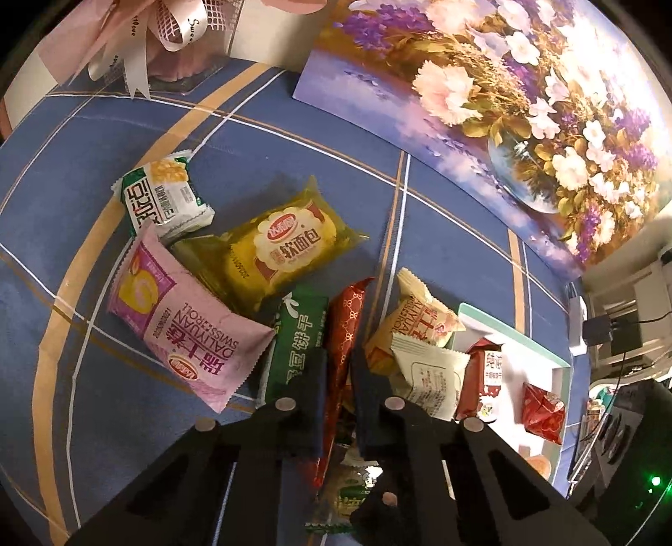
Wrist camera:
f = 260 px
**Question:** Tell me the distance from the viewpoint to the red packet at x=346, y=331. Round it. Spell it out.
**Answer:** Twelve centimetres.

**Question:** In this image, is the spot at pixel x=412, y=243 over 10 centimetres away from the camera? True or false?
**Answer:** True.

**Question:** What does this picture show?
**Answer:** A dark gripper reaches toward a group of colourful snack packets on a blue checked tablecloth, with a floral painting behind them.

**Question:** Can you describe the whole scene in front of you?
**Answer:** Assorted wrapped snacks in pink, yellow, green, red and white packaging lie on a blue cloth with tan and white lines, and a pale green-edged tray on the right holds a few of them. A painting of white and purple flowers in a vase is behind them, and something with a pink and white ribbon is at the top left. Your dark gripper reaches in from the bottom, and some dark equipment with a green light is at the lower right.

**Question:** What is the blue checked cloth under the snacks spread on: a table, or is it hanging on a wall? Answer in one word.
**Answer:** Table

